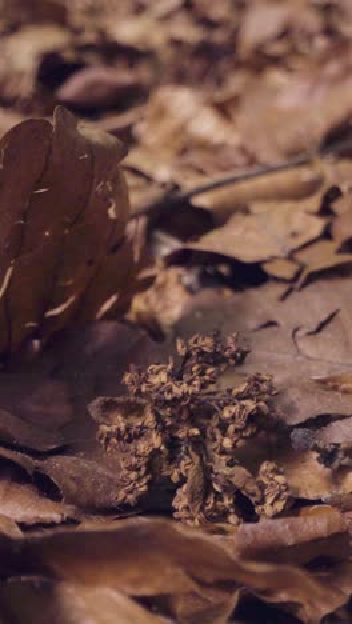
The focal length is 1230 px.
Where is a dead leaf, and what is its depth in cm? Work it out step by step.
Position in the image: (262, 235)
Edge pixels: (190, 247), (323, 226)
Span in pixels = √((323 - 190)² + (247 - 226)²) = 135 px
Physical span ≈ 5.5 cm
Distance from the camera = focal length · physical span / span in pixels = 1230 · 5.5 / 135 = 50.1 cm
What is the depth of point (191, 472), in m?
0.392
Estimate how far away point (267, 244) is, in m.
0.495
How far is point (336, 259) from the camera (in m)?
0.471
